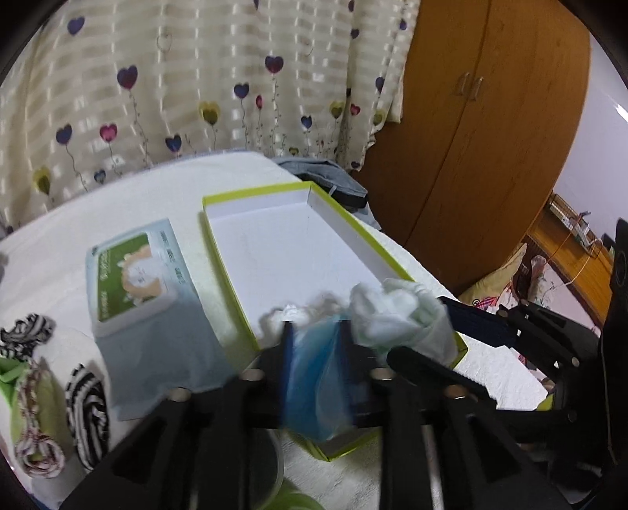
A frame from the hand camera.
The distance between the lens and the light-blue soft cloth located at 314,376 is 112 millimeters.
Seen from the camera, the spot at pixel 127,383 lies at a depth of 95 millimeters.
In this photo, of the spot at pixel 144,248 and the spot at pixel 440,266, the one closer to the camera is the spot at pixel 144,248.
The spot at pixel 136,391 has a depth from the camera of 99 millimeters.
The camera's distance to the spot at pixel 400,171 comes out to 905 millimeters.
